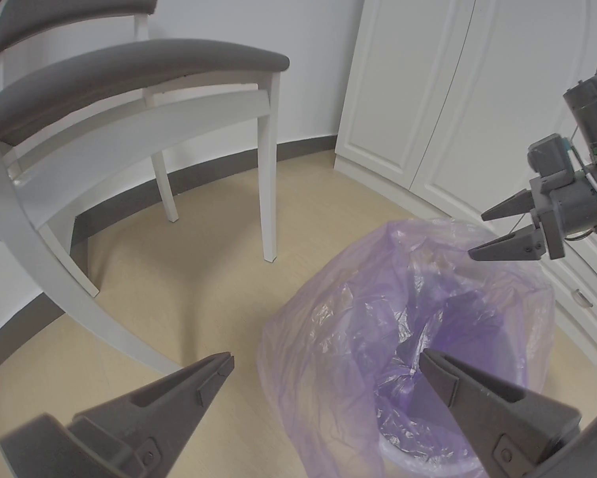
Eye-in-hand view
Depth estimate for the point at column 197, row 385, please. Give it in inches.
About 2.4 in
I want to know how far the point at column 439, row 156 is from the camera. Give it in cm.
About 58.7 cm
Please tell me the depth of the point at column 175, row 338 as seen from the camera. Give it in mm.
About 366 mm
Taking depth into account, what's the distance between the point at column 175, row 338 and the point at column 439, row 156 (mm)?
About 918 mm
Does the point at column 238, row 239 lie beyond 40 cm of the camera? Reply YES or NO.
YES
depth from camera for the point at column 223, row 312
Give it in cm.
About 42.2 cm
